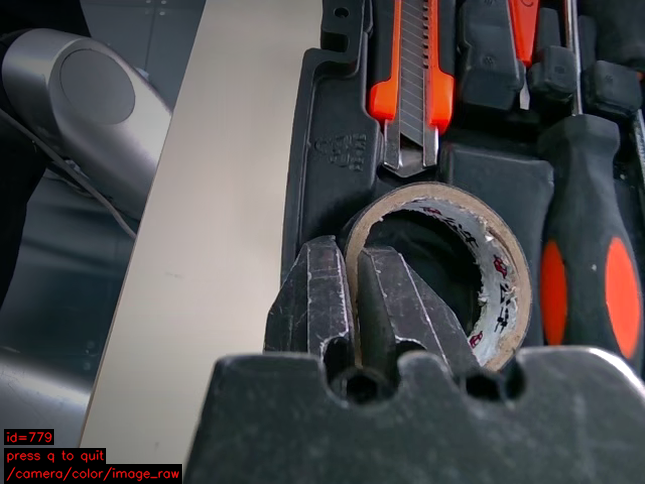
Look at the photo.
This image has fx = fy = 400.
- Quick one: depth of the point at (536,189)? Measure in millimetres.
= 126
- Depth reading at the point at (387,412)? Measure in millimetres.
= 55
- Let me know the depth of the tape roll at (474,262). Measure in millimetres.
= 125
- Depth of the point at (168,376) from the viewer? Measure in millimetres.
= 148
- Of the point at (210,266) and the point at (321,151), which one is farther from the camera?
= point at (210,266)
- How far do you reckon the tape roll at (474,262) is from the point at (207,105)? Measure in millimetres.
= 143
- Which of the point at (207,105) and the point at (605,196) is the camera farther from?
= point at (207,105)
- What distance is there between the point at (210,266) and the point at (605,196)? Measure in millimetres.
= 144
